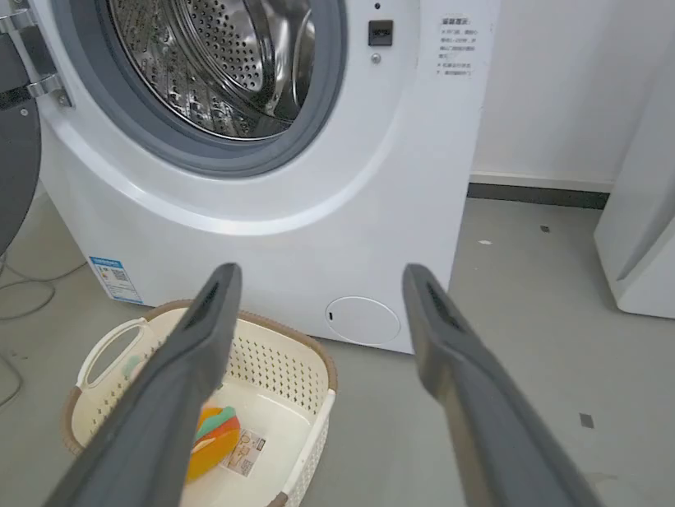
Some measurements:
Q1. Please verify whether the lens is less than 700 mm from the dark baseboard.
A1. no

Q2. Let me know the depth of the white wall. Tell me briefly.
A2. The distance from the camera to the white wall is 783 mm.

Q3. What's the range from the camera to the surface at <432, 439>? Tell me briefly.
A3. The surface at <432, 439> lies at roughly 565 mm from the camera.

